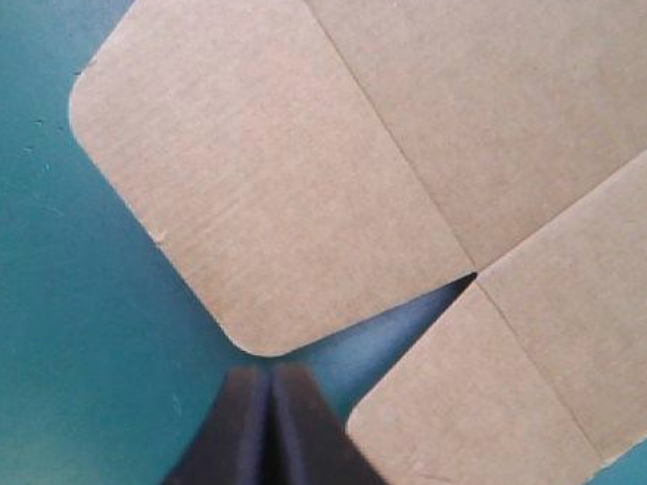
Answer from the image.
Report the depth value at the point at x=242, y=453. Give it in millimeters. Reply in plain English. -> The point at x=242, y=453 sits about 88 mm away.
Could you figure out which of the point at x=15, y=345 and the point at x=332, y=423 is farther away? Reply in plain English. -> The point at x=15, y=345 is further.
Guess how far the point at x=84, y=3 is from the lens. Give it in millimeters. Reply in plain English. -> Maybe 340 mm.
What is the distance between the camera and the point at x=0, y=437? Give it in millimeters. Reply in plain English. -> It's roughly 310 mm from the lens.
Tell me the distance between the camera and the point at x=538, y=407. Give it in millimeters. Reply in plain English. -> Its depth is about 289 mm.
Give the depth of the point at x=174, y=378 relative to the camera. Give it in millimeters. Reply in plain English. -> Its depth is about 316 mm.
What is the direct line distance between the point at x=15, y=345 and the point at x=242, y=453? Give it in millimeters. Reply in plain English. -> Estimated: 261 mm.
